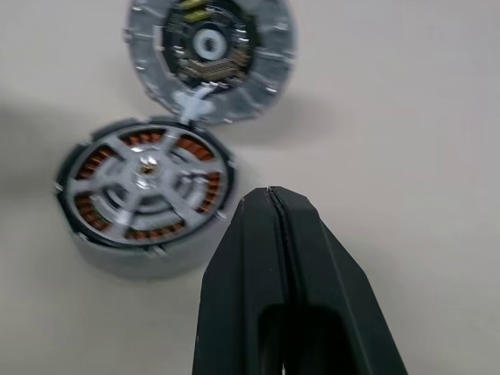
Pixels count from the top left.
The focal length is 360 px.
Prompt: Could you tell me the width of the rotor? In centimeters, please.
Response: 9.1 cm

